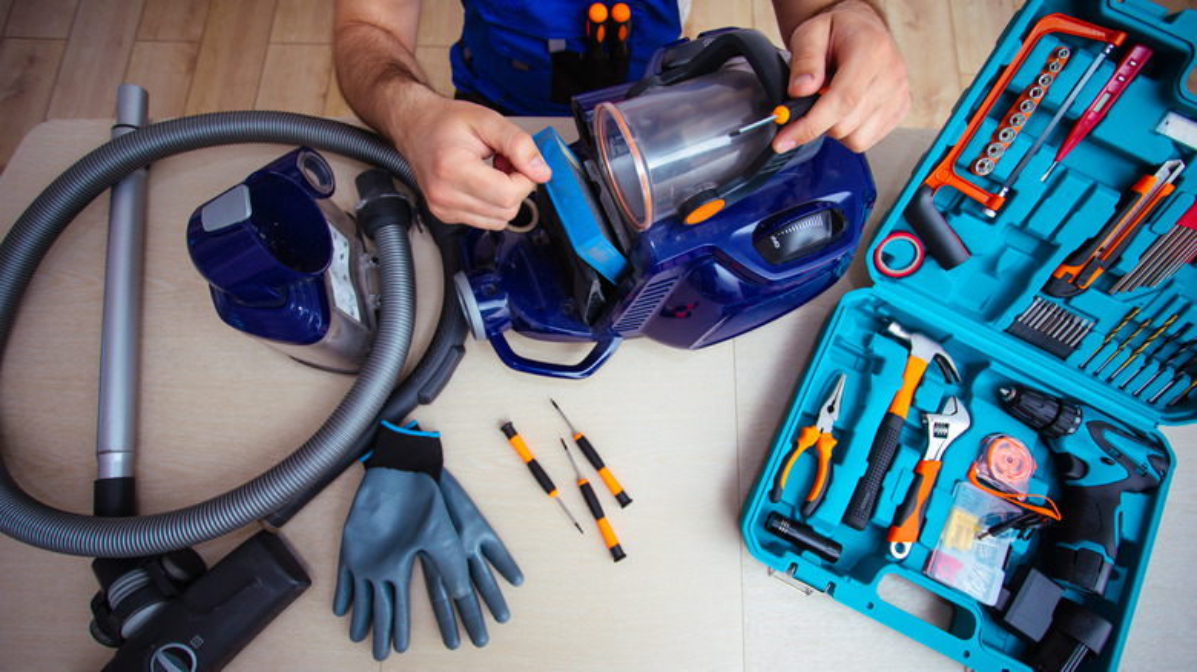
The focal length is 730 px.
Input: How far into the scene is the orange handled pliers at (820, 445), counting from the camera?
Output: Roughly 30.4 inches.
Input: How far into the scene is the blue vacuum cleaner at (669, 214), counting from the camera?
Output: Roughly 25.0 inches.
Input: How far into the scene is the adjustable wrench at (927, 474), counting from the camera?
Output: Roughly 30.4 inches.
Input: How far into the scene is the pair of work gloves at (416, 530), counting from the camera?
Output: Roughly 29.3 inches.
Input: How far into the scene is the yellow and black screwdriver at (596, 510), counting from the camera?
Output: Roughly 29.8 inches.
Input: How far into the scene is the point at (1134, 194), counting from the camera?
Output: Roughly 28.9 inches.
